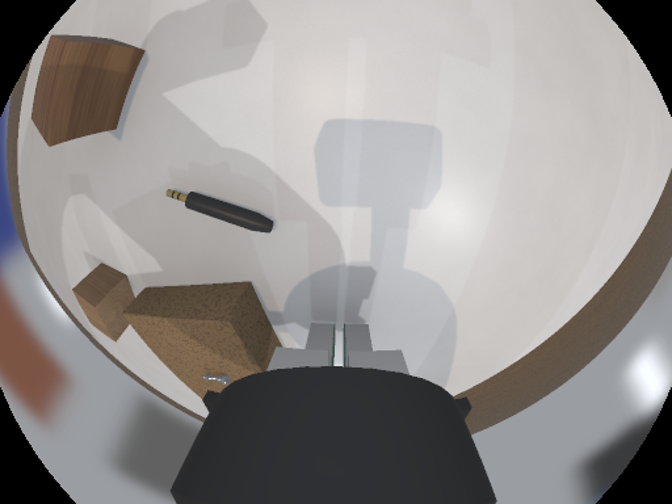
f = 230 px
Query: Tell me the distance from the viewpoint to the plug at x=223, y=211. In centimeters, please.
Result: 7.8 centimeters
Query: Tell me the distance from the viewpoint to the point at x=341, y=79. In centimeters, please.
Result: 6.0 centimeters
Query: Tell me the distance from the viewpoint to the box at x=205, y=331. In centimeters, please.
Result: 8.4 centimeters
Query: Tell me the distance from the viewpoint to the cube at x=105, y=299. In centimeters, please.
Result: 9.1 centimeters
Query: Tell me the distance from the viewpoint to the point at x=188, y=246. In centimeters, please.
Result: 9.6 centimeters
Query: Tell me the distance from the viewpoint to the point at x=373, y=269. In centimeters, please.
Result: 9.7 centimeters
